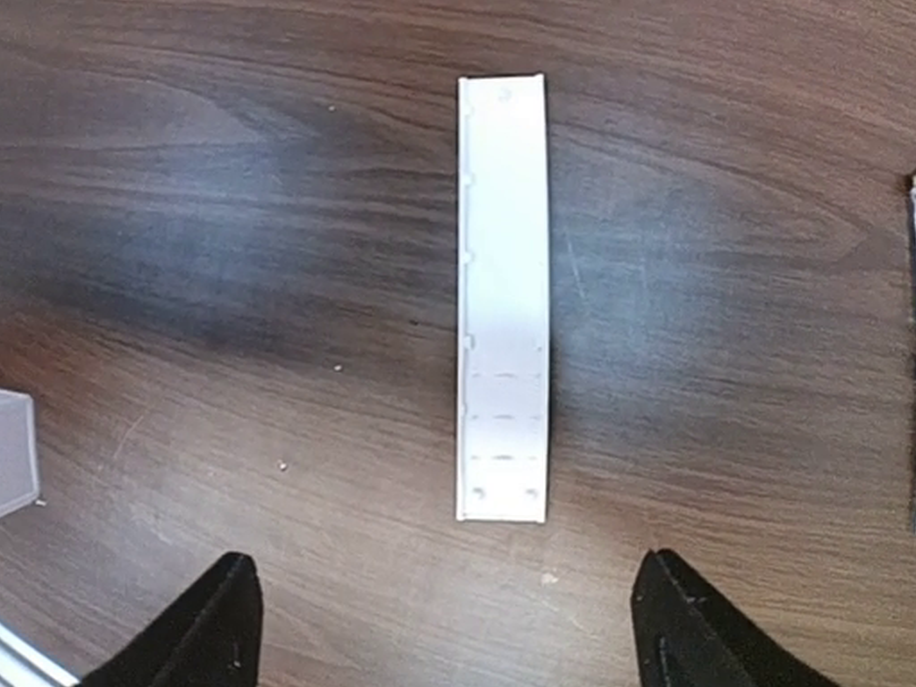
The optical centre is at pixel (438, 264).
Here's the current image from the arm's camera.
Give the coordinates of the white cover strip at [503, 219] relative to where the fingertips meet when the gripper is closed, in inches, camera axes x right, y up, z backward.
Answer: (0.8, 2.7, -4.2)
